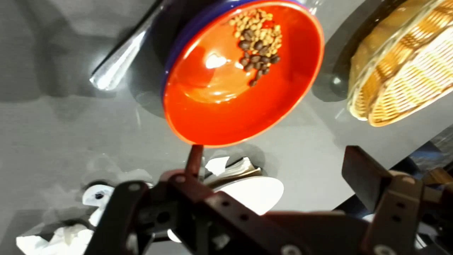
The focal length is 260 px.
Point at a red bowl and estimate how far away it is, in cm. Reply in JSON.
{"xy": [221, 112], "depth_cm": 25.5}
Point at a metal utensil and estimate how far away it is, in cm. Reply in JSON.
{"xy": [109, 73], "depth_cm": 20.7}
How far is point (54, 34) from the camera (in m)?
0.175
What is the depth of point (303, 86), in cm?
23.7
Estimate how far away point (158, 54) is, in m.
0.214
